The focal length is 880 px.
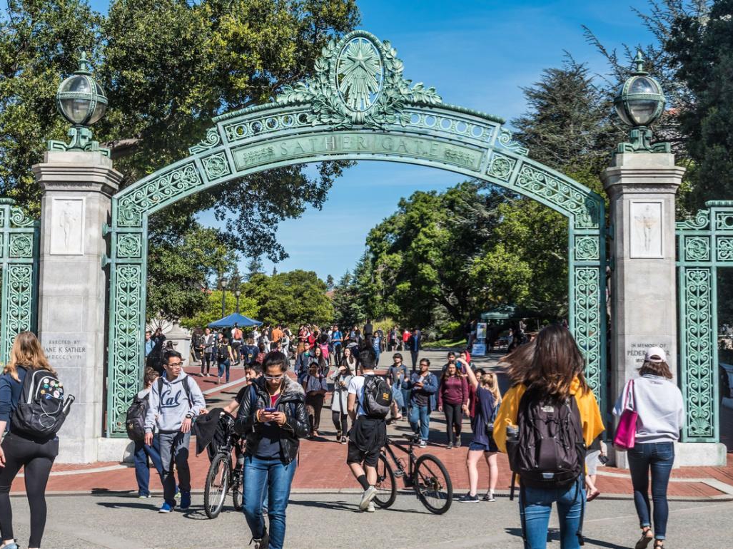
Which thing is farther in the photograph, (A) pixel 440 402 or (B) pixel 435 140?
(A) pixel 440 402

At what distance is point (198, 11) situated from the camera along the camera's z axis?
1732 cm

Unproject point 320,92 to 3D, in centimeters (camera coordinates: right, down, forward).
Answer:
(-68, -269, 1292)

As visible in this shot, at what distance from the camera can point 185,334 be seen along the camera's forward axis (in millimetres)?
34802

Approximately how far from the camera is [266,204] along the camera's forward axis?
2087 centimetres

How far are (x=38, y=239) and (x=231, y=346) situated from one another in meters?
27.0

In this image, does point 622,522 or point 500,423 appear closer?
point 500,423

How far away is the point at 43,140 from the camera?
50.8 ft

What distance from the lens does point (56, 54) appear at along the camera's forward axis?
53.5 feet

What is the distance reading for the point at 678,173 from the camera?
12074 millimetres

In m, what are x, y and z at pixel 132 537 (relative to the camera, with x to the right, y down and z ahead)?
(-2.07, 2.32, 7.74)

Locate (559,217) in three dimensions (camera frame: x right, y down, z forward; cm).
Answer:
(698, -208, 3168)

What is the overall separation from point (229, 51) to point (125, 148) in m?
2.84

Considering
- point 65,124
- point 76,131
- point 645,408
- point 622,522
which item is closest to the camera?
point 645,408

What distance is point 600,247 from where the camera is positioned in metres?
12.5

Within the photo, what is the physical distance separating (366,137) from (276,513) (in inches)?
301

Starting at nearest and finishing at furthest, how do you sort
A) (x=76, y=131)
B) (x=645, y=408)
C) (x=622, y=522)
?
(x=645, y=408), (x=622, y=522), (x=76, y=131)

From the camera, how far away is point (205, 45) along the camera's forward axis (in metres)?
16.7

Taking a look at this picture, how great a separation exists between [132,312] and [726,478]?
833 cm

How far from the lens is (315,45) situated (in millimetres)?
18675

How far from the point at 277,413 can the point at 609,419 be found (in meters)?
7.40

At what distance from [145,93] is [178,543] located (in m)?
11.3

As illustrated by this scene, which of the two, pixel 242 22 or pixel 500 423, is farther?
pixel 242 22
